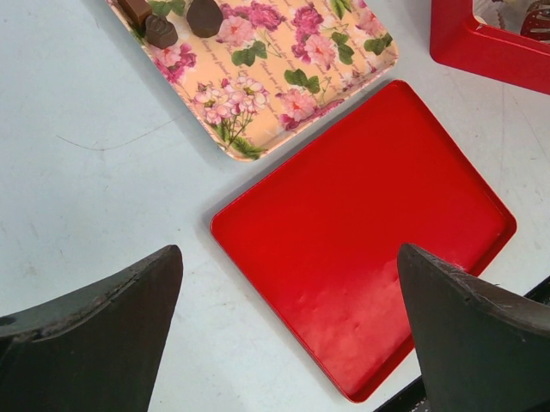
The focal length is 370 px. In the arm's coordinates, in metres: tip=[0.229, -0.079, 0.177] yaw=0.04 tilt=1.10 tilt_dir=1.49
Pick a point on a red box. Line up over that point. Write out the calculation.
Red box: at (522, 64)
Spot straight below the gripper: (246, 268)
Error right in the image: about 0.285 m
Error up in the image: about 0.212 m
Image right, in the arm's axes = (cos(yaw), sin(yaw)) = (cos(0.04), sin(0.04)) = (0.999, 0.040)
Image up, in the arm's axes = (-sin(yaw), cos(yaw)) = (-0.040, 0.999)
Move = error right * image right + error up * image up = 0.285 * (0.999, 0.040) + 0.212 * (-0.040, 0.999) = (0.276, 0.223) m
Goal = tip + move = (0.229, -0.079) + (0.276, 0.223) = (0.505, 0.144) m
Length of the move = sqrt(0.276^2 + 0.223^2) = 0.355 m
Lined up already (within 0.02 m)? 0.355 >= 0.02, so no
